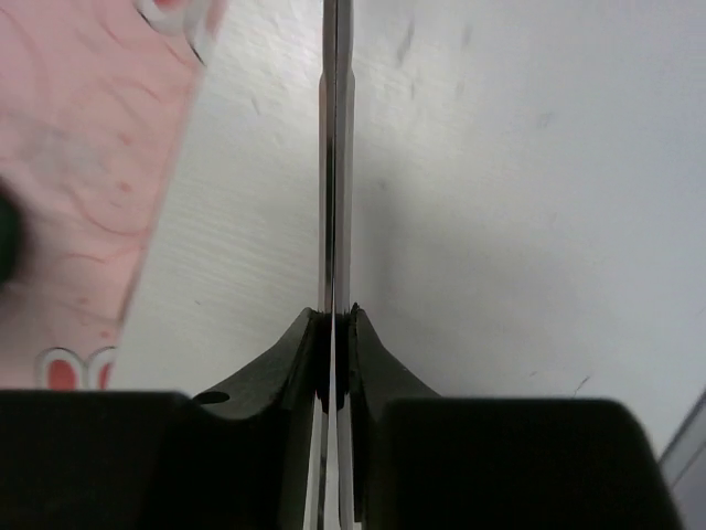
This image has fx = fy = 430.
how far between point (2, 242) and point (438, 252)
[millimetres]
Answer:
196 millimetres
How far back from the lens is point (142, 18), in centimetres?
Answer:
17.6 centimetres
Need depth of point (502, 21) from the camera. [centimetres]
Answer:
17.3 centimetres
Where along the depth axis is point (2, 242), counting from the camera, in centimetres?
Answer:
19.2 centimetres
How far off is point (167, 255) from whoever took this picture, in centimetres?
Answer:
19.9 centimetres
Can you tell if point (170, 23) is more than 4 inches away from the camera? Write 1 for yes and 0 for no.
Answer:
1
